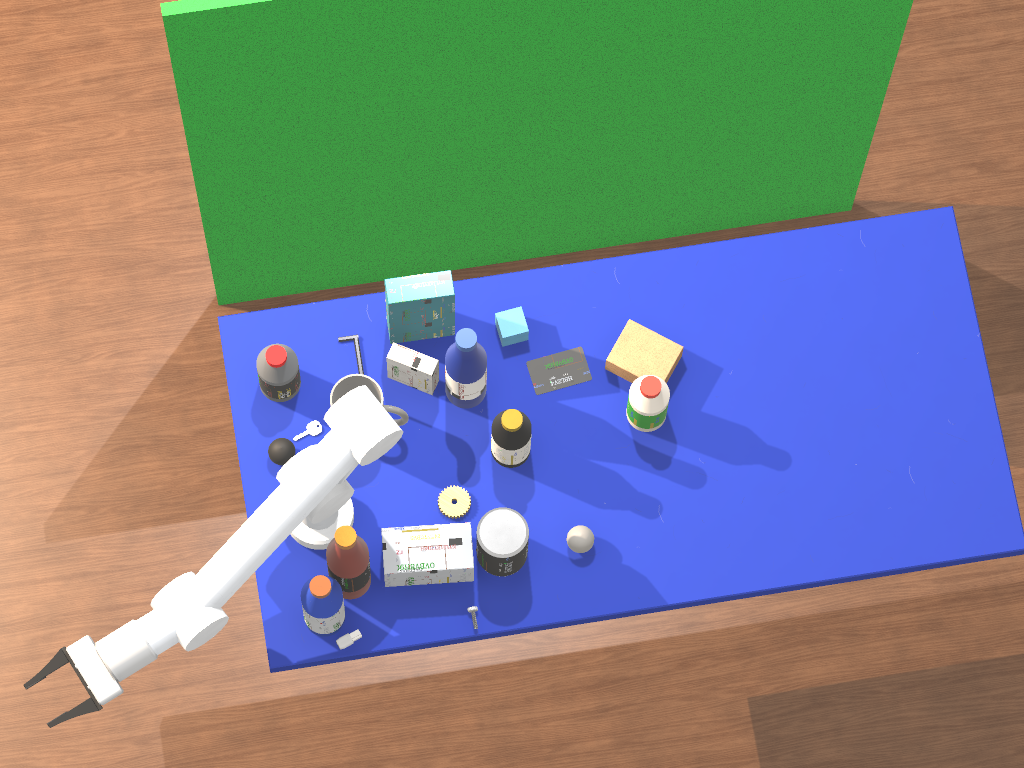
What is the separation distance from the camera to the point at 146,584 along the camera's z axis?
19.706 ft

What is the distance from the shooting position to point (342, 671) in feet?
19.568

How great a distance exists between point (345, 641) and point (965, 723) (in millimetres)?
1373

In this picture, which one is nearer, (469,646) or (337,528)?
(337,528)

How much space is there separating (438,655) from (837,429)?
1.087 metres

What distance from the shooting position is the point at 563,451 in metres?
5.141

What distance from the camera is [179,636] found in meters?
4.908

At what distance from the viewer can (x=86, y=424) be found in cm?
609.3

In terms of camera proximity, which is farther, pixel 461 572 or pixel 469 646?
pixel 469 646

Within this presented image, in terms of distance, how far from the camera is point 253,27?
507.8cm

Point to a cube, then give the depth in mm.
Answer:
[511,326], 5157 mm

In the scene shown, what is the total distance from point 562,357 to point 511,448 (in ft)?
0.684

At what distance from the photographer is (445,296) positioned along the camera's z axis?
5025 mm

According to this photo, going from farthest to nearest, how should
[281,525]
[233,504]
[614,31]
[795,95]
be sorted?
[233,504] > [795,95] > [614,31] > [281,525]

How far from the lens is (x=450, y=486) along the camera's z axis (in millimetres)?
5112

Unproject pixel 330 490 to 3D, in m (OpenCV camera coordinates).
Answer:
(-0.250, 0.147, 4.877)

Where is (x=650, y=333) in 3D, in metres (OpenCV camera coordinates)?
(0.202, -0.074, 5.155)

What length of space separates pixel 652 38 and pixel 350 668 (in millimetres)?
1271
